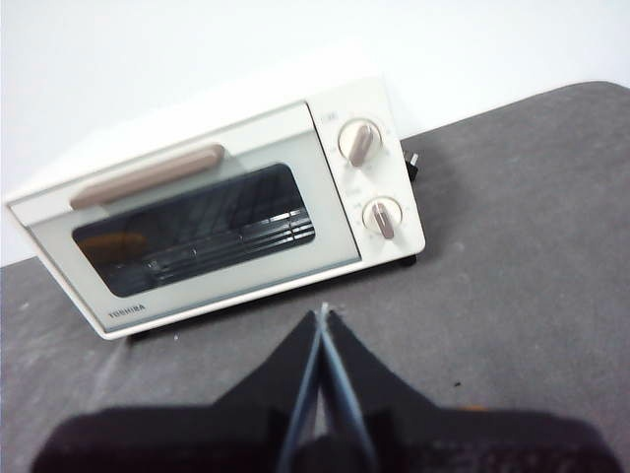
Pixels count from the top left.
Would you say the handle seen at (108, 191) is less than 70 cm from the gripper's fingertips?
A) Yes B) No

A) Yes

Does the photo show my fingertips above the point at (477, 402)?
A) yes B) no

A) yes

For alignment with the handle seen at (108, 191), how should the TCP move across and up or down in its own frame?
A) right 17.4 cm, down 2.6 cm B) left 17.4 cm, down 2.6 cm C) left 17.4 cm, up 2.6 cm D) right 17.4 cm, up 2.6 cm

B) left 17.4 cm, down 2.6 cm

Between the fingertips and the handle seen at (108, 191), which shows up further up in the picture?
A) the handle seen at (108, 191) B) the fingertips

A) the handle seen at (108, 191)

